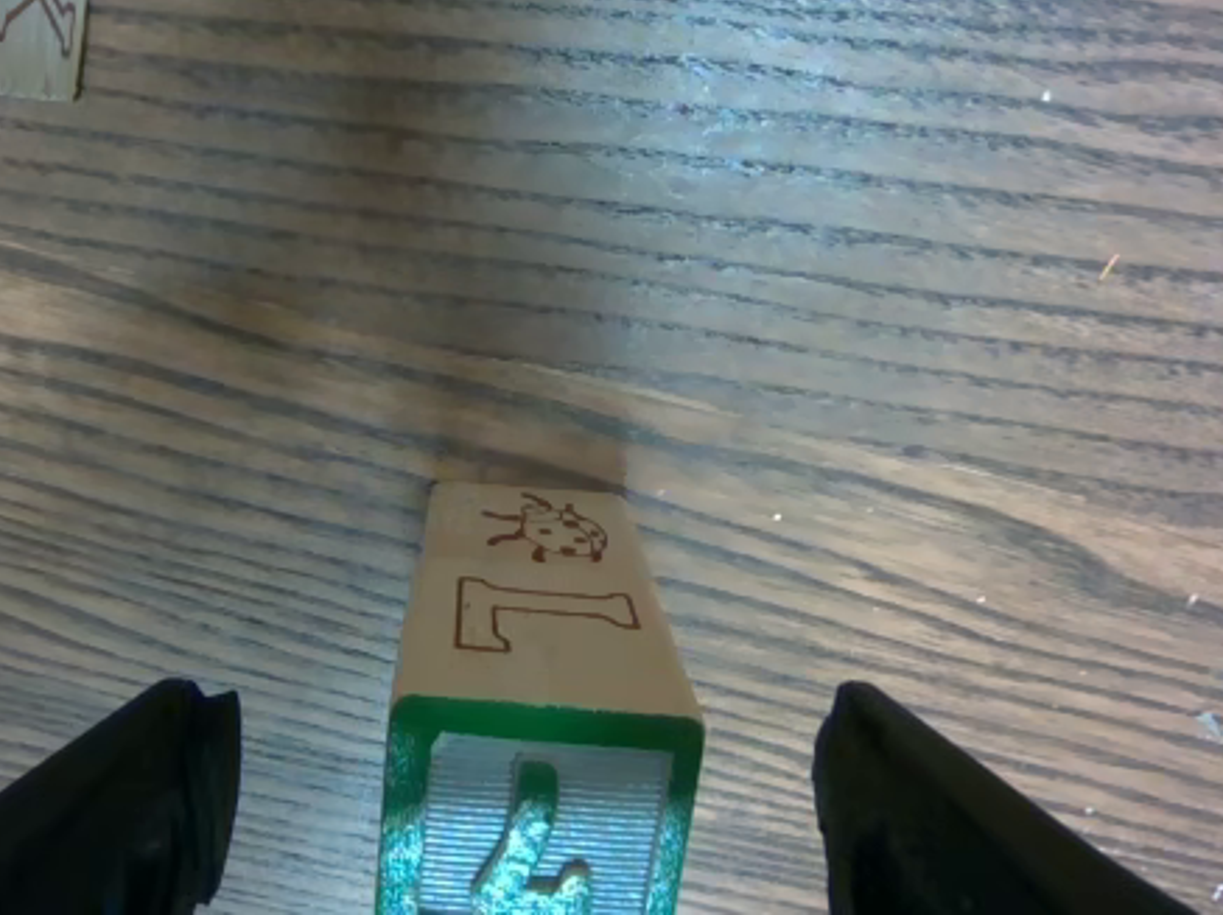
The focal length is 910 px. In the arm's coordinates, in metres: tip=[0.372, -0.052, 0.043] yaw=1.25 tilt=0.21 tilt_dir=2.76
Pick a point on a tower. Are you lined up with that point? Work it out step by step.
Tower: at (535, 647)
Going straight down, the gripper lands at: (487, 734)
Gap right in the image ≈ 0.005 m
Gap up in the image ≈ 0.010 m
Image right, in the arm's axes = (cos(yaw), sin(yaw)) = (cos(1.25), sin(1.25)) = (0.315, 0.949)
Image up, in the arm's axes = (-sin(yaw), cos(yaw)) = (-0.949, 0.315)
Move = gap right · image right + gap up · image up = 0.005 · (0.315, 0.949) + 0.010 · (-0.949, 0.315) = (-0.008, 0.008) m
New position = tip + move = (0.372, -0.052) + (-0.008, 0.008) = (0.364, -0.044) m
Distance to move = √((-0.008)² + 0.008²) = 0.011 m
Lined up (within 0.02 m)? 0.011 < 0.02, so yes
